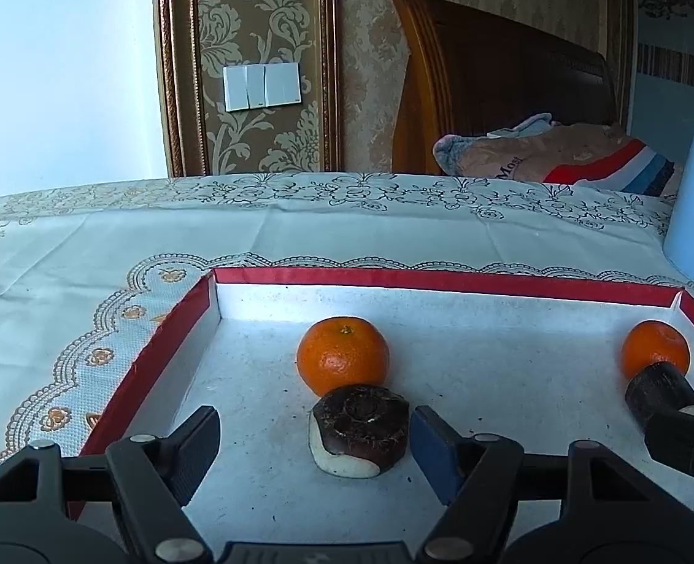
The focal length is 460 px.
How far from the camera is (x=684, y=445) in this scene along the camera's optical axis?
4.52 inches

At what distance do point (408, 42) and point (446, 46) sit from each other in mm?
112

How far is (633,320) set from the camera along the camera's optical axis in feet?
0.85

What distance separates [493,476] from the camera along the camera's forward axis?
81 mm

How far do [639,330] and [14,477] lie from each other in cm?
27.7

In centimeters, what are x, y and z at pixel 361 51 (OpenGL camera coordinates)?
(4.4, 57.4, -104.7)

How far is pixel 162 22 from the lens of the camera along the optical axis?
65.9 centimetres

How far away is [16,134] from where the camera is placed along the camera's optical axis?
62.5 cm

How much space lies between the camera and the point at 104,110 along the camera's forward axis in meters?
0.69

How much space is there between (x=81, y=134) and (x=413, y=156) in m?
0.81

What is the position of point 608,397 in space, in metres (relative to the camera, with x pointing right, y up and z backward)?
(0.141, -0.060, -0.212)

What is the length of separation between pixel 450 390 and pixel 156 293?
0.21 metres

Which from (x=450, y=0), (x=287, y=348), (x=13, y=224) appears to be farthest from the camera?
(x=450, y=0)

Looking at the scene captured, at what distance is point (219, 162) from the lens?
0.85m

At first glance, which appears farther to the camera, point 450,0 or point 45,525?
point 450,0

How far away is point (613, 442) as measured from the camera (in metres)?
0.18

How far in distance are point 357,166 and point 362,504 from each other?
1.08m

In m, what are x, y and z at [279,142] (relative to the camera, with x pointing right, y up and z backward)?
(-0.139, 0.295, -0.933)

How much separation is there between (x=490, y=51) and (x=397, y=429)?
55.45 inches

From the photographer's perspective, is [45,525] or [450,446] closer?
[45,525]

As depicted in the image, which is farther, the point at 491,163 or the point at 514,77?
the point at 514,77

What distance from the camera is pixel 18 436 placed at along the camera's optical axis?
178 millimetres

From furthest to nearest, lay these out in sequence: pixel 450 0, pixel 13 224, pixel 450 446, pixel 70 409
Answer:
pixel 450 0, pixel 13 224, pixel 70 409, pixel 450 446
